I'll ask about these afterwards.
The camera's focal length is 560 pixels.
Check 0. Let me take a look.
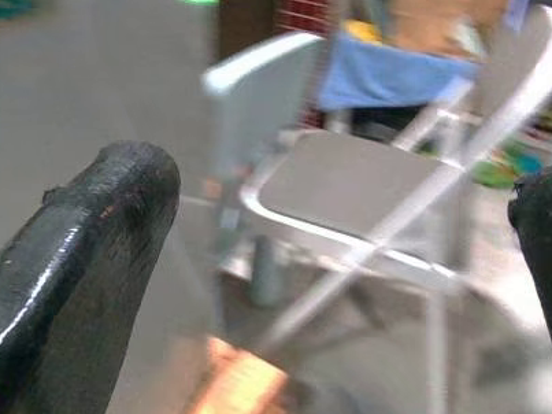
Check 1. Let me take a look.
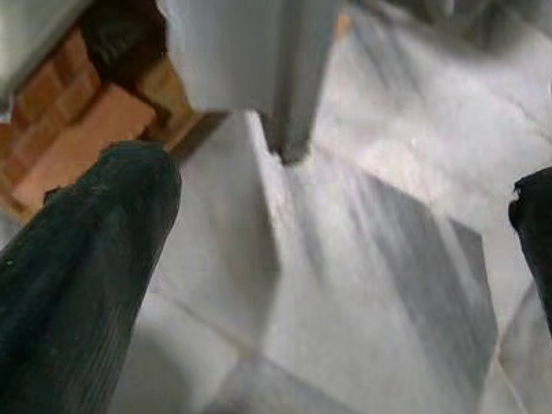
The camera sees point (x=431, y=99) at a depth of 86 centimetres.
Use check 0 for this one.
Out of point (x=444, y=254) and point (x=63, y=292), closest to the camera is point (x=63, y=292).
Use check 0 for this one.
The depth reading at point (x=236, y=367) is 86 centimetres.
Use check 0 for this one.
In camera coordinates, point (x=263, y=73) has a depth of 82 centimetres.
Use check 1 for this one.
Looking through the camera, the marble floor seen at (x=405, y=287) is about 77 centimetres away.
